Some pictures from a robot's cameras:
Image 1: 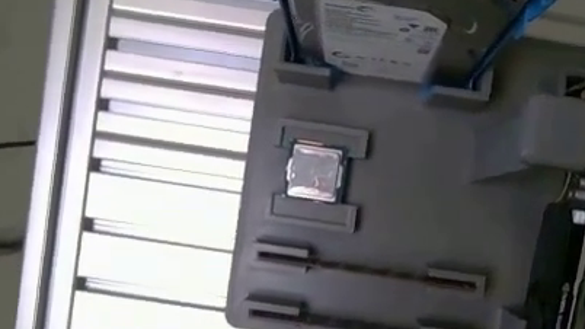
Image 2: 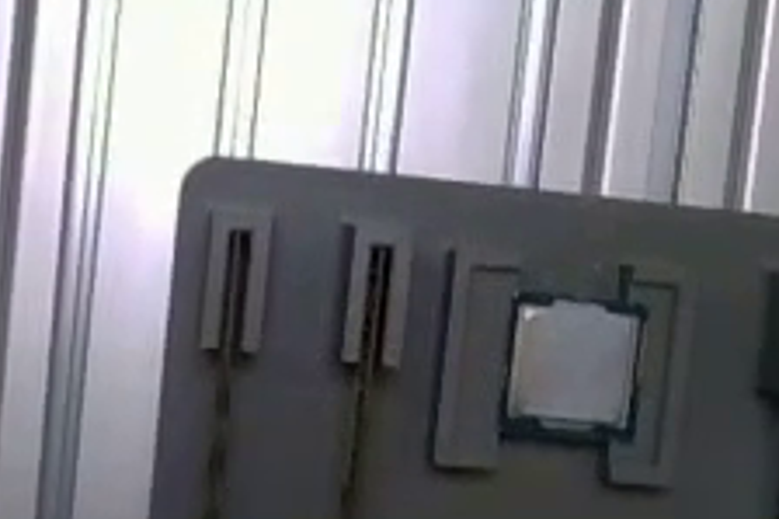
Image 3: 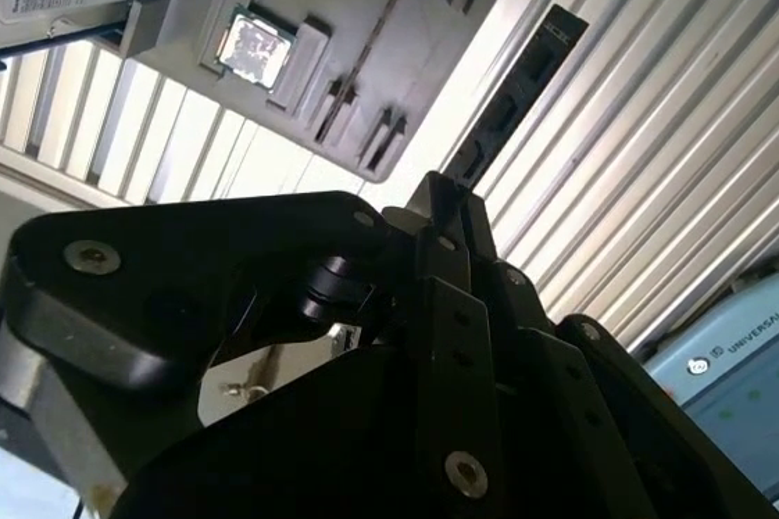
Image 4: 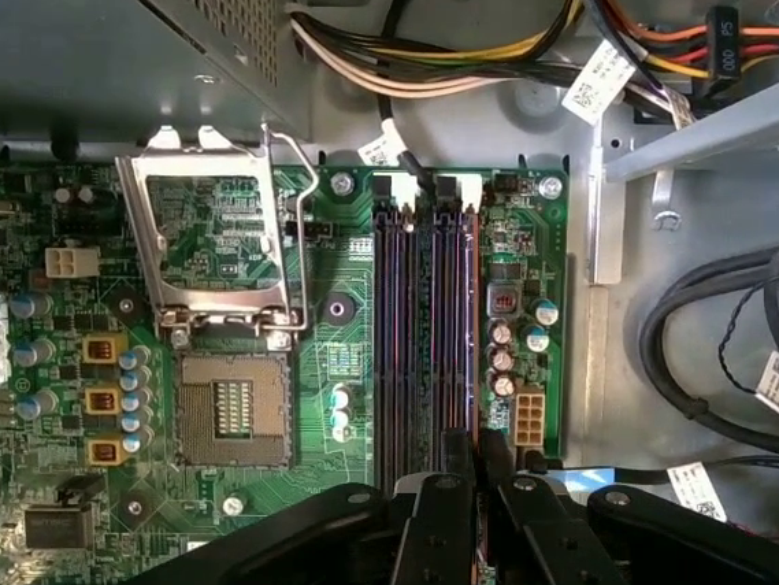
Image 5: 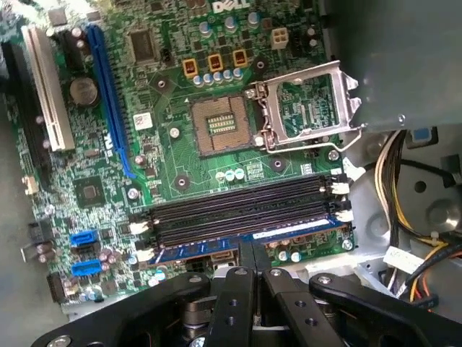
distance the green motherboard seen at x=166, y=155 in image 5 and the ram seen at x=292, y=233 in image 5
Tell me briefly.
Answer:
108 mm
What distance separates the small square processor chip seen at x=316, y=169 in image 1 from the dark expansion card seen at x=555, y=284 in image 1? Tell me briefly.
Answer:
Best guess: 154 mm.
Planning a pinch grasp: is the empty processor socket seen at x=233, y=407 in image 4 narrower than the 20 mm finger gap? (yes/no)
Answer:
no
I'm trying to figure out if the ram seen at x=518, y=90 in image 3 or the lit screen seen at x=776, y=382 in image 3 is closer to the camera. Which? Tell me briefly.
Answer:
The ram is nearer.
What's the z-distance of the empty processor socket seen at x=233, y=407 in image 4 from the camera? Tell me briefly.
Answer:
I'd estimate 193 mm.
